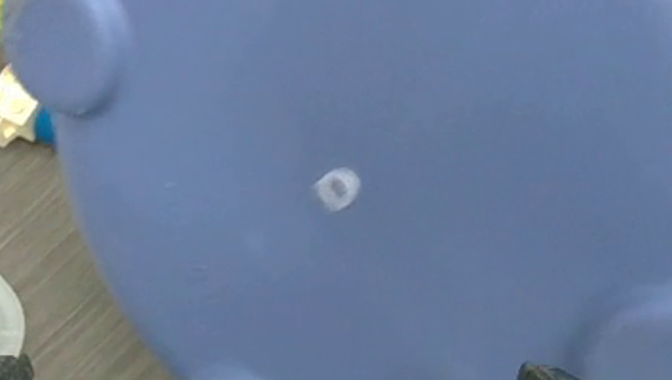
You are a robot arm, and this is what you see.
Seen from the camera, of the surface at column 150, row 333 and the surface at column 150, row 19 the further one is the surface at column 150, row 333.
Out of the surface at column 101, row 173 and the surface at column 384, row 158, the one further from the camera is the surface at column 101, row 173.
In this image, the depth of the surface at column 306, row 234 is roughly 18.5 cm.
